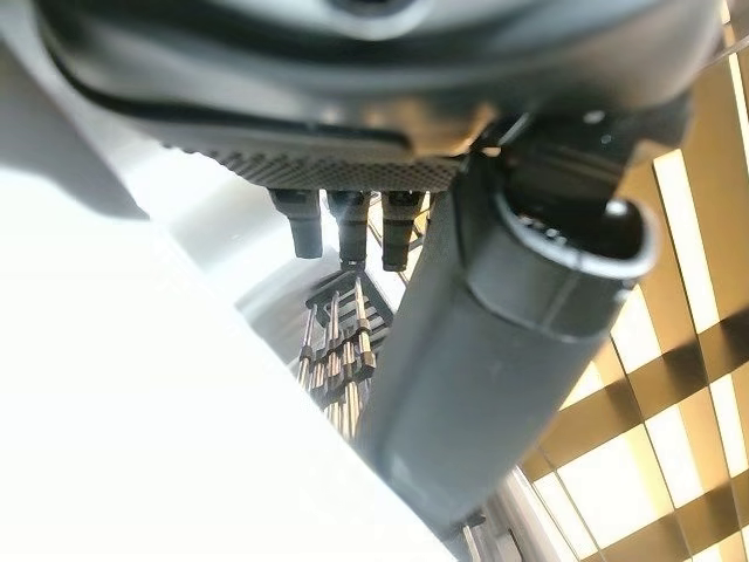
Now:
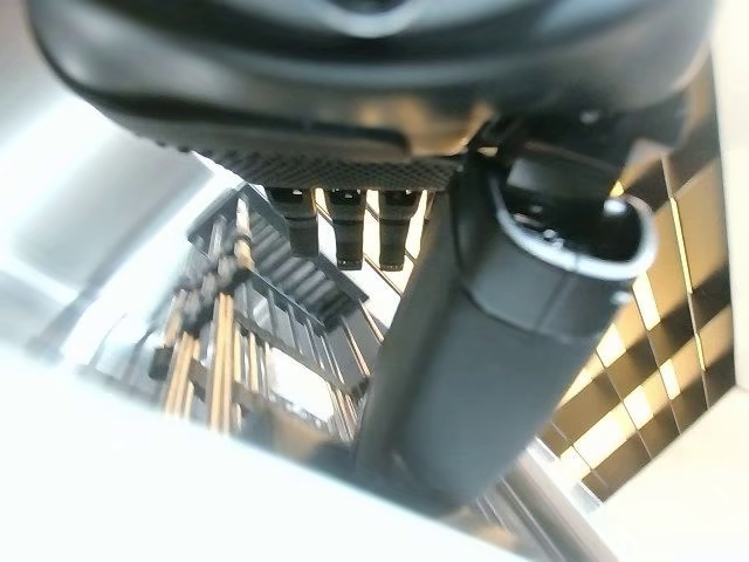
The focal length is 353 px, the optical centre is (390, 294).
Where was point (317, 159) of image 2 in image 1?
on the gripper
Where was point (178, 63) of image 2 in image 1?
on the gripper
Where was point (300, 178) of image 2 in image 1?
on the gripper
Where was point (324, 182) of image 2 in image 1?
on the gripper
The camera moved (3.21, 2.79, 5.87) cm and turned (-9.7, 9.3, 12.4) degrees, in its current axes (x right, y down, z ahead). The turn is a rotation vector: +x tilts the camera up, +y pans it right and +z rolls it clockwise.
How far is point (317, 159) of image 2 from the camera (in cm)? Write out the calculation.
Match in image 1: it moves with the camera, so can't triangulate
Depth by eye ≈ 7.3 cm
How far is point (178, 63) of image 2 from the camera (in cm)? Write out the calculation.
Match in image 1: it moves with the camera, so can't triangulate
Depth by eye ≈ 4.5 cm
